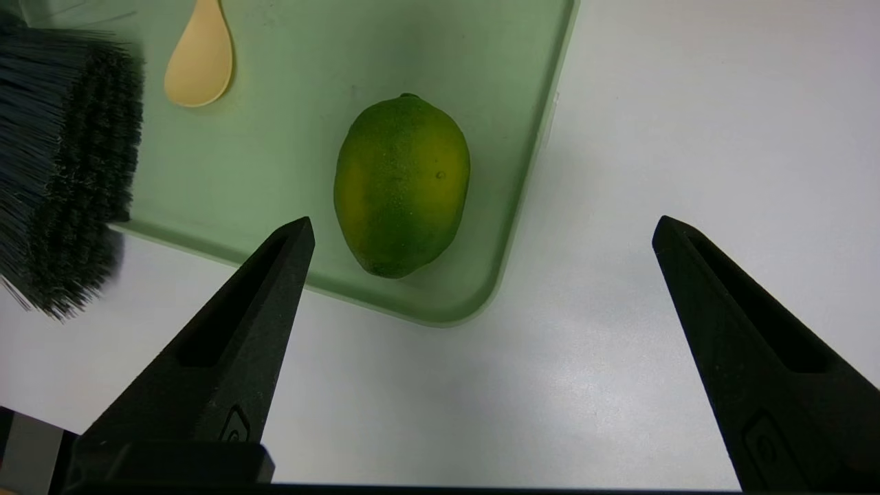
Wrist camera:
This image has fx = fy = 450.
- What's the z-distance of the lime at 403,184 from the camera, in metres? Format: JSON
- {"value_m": 0.185}
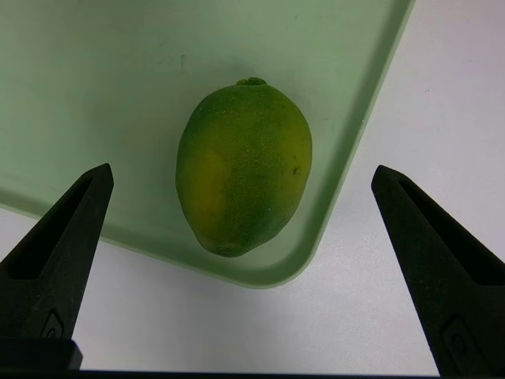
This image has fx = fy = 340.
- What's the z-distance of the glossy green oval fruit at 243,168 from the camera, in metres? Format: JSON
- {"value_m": 0.139}
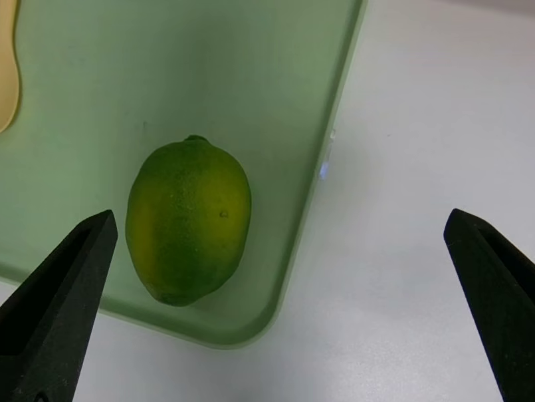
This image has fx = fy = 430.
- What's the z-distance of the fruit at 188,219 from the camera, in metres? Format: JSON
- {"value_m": 0.194}
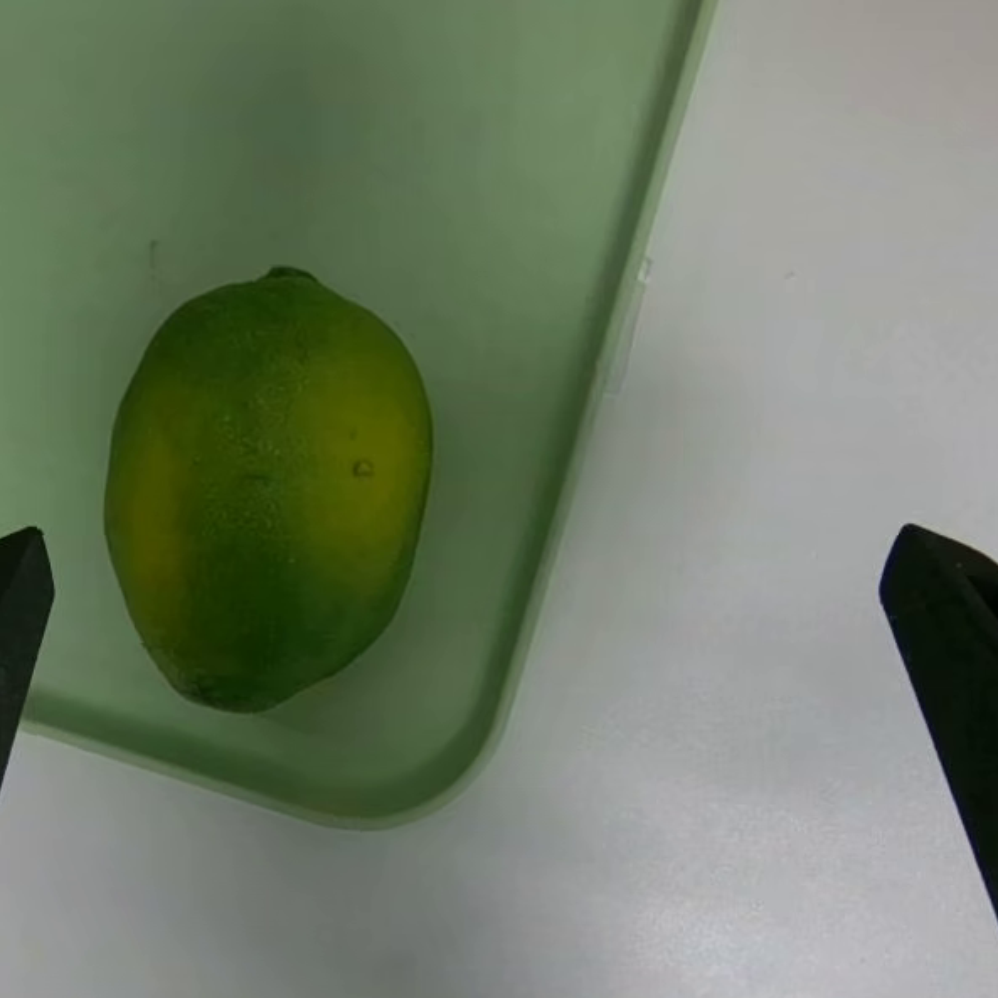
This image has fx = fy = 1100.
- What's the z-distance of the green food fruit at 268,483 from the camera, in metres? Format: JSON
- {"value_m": 0.187}
